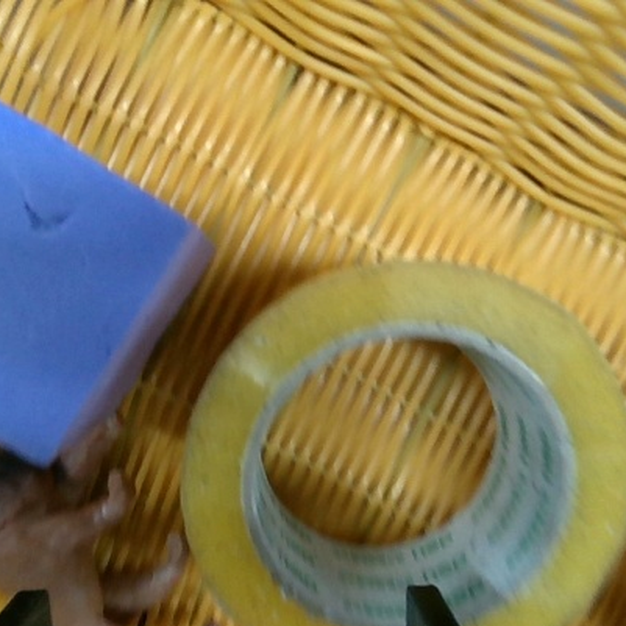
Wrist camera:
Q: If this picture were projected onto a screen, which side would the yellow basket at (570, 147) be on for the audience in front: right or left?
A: right
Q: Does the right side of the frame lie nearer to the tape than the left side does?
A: yes
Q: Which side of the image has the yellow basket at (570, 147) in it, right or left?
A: right
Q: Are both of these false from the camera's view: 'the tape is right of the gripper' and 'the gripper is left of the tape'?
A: no
